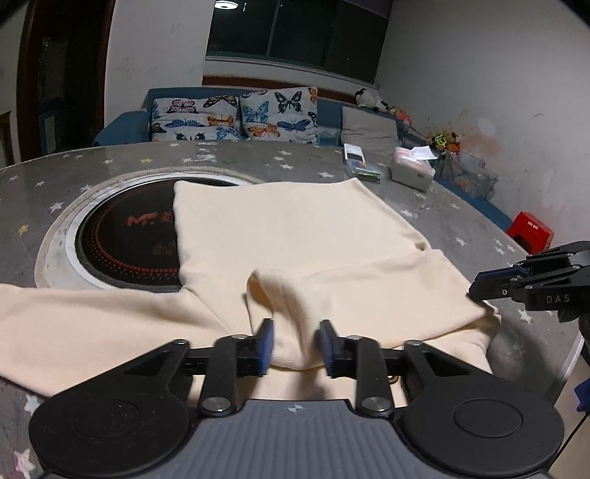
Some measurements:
Operator: distance camera the point at [152, 174]
Robot: About 0.368 meters.
Operator: please estimate depth for the point at [492, 70]
Robot: It's 1.433 meters away.
Operator: How far does the point at [152, 48] lie from the point of view of this shot?
Robot: I'd estimate 1.323 meters.
Operator: What's the z-distance of the point at [301, 331] from the camera?
Robot: The point at [301, 331] sits about 0.163 meters away.
Operator: What's the distance from my viewpoint to the point at [291, 317]?
Robot: That's 0.172 meters.
Operator: Report the depth value at the point at [438, 120].
Robot: Close to 2.127 meters.
